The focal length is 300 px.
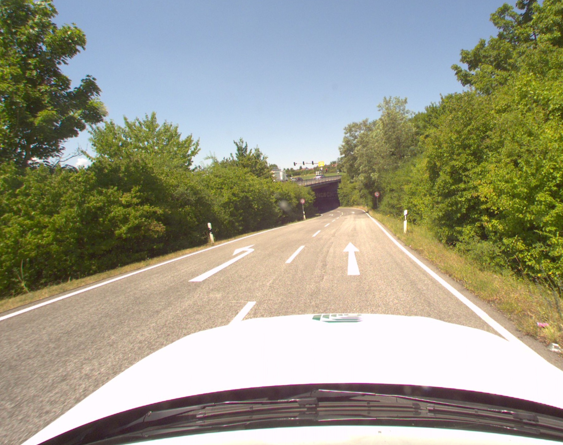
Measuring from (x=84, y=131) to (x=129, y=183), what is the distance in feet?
7.75

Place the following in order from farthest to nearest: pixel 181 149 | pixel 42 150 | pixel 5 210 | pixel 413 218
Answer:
1. pixel 181 149
2. pixel 413 218
3. pixel 42 150
4. pixel 5 210

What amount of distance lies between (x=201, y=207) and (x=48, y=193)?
21.4ft

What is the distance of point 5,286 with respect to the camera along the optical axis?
7.68 meters

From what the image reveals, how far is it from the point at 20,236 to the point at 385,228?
13.3 m

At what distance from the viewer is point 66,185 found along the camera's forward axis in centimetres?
901

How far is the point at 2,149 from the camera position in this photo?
9382 millimetres

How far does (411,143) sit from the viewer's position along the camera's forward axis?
28154 millimetres

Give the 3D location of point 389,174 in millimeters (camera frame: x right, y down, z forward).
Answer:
(9143, -3973, 23920)

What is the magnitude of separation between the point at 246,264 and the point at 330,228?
10890 millimetres

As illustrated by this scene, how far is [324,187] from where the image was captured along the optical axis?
73.2m

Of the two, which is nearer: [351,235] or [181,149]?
[351,235]

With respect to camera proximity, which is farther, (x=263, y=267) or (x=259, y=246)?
(x=259, y=246)

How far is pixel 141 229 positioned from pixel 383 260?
7.92 meters

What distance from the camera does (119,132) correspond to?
17.6 metres

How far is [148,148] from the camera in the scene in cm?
1859

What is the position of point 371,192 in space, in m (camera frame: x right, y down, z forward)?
(12.09, -3.91, 38.58)

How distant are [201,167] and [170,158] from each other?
9.60 feet

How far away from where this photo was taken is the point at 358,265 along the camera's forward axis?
280 inches

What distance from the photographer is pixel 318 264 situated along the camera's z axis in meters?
7.50

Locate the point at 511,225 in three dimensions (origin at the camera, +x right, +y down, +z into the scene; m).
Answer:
(4.70, 0.08, 5.50)

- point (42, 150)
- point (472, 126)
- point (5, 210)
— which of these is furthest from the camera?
point (42, 150)

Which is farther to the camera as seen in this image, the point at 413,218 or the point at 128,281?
the point at 413,218
